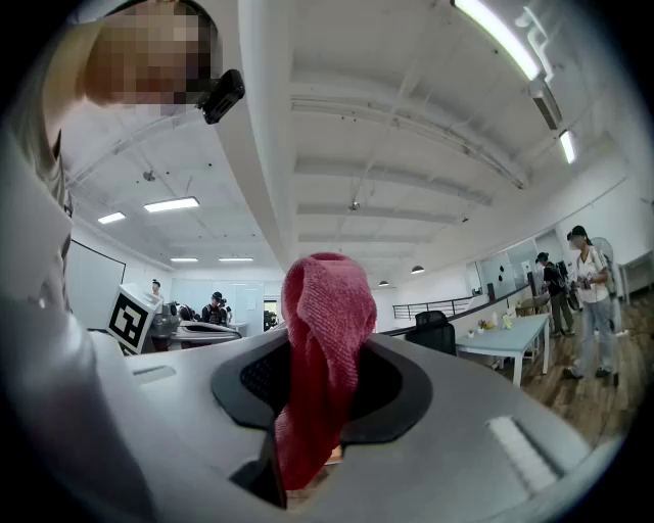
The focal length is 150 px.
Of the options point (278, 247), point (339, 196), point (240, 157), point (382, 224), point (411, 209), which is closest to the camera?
point (240, 157)

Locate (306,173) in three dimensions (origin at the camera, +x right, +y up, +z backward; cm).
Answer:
(-36.4, 146.8, -251.2)

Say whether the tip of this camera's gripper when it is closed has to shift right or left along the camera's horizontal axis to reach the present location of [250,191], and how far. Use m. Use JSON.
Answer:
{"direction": "left", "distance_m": 0.595}

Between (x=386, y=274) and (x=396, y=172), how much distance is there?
5879mm

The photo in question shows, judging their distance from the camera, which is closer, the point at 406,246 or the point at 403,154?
the point at 403,154

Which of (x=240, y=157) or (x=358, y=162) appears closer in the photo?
(x=240, y=157)

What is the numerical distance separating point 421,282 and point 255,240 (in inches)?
278.14

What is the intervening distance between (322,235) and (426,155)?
3778 mm

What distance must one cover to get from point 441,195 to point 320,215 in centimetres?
338.2

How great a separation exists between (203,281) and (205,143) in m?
5.324

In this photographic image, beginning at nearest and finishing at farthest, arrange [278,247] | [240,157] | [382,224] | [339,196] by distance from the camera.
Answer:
[240,157], [278,247], [339,196], [382,224]

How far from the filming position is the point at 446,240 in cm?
514.6

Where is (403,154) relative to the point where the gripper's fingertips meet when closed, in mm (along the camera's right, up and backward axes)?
(1388, 1894, -2221)

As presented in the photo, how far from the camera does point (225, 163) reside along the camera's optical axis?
2.217 metres

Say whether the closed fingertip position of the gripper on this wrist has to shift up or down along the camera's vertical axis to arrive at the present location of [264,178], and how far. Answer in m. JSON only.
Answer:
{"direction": "up", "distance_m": 0.621}

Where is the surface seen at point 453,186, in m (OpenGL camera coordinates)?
(3.137, 1.738, -2.998)

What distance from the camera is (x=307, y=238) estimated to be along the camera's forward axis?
520.2 cm

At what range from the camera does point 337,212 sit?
3998mm

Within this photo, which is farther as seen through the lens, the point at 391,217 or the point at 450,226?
the point at 450,226

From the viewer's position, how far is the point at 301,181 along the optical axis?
9.892ft

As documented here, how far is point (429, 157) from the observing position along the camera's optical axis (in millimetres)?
2305

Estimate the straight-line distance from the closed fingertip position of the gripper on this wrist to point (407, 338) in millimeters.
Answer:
1497

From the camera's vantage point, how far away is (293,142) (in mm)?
2118

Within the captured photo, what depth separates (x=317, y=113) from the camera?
1.622 m

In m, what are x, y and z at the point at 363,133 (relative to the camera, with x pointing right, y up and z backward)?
(0.565, 1.908, -1.983)

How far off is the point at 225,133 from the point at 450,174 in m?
4.018

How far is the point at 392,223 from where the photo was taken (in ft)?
15.754
